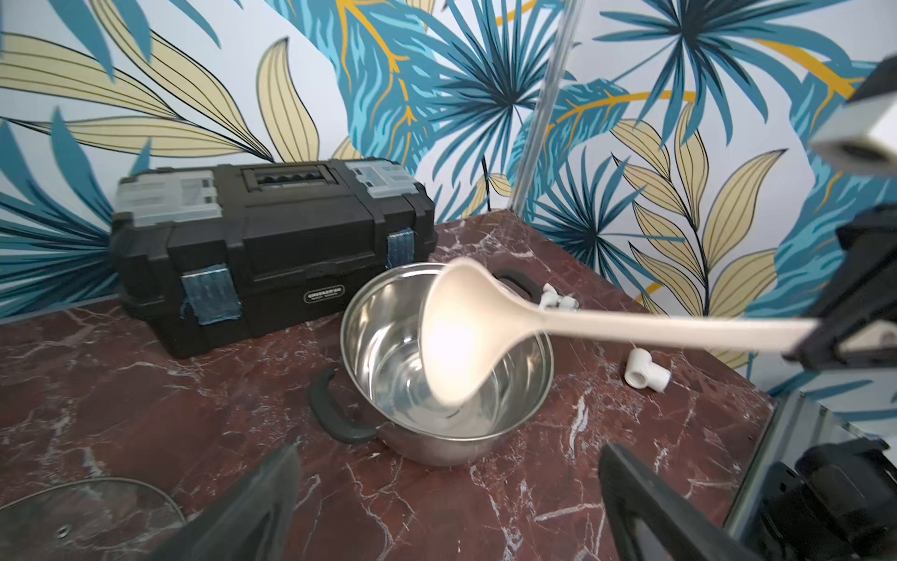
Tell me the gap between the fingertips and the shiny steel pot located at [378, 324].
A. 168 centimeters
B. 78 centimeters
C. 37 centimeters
C
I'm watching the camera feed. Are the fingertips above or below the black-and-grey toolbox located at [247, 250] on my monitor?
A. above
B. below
B
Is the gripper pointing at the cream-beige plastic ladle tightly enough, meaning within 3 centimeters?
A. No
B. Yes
A
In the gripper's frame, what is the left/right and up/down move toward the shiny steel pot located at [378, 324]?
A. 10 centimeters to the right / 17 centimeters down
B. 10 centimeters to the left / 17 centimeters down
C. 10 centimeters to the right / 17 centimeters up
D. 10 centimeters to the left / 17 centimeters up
B
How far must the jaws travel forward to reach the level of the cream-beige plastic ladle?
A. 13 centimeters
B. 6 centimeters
A
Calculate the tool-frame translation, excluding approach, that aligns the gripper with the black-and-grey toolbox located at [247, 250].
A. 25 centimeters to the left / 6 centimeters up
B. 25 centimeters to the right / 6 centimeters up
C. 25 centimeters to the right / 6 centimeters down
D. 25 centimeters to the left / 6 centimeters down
D
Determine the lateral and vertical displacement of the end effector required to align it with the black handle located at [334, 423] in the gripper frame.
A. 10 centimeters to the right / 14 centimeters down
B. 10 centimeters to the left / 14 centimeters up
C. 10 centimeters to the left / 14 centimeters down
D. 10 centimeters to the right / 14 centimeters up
C
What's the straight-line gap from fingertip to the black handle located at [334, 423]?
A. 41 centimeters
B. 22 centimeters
B
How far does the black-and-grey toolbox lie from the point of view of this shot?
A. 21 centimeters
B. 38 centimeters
B
